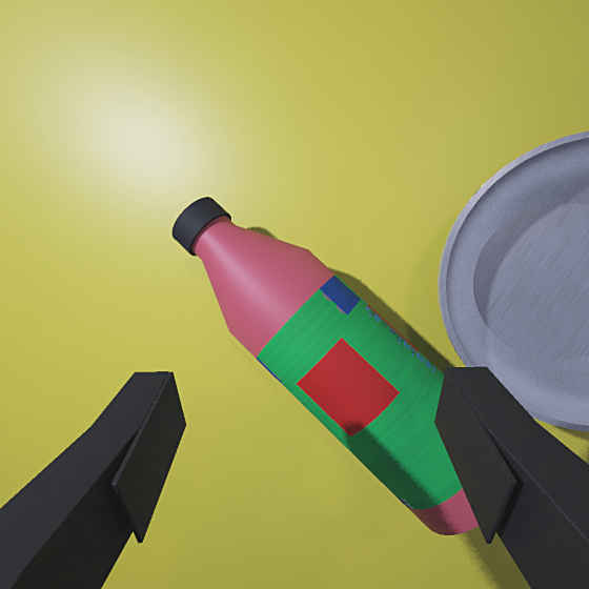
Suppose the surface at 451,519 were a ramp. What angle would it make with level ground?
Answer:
22 deg.
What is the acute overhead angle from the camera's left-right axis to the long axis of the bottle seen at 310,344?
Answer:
43 deg.
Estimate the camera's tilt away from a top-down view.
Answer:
12 deg.
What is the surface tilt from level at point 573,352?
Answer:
0 deg.
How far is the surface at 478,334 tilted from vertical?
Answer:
53 deg.
